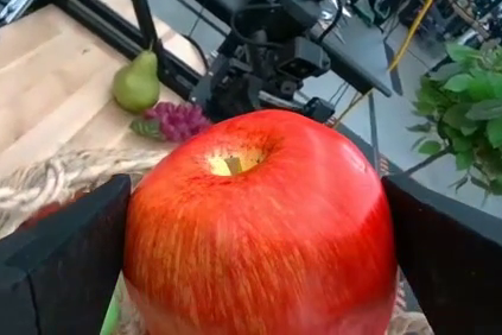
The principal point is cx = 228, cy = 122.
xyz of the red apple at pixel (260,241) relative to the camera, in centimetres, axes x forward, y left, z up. (7.7, -0.7, -2.3)
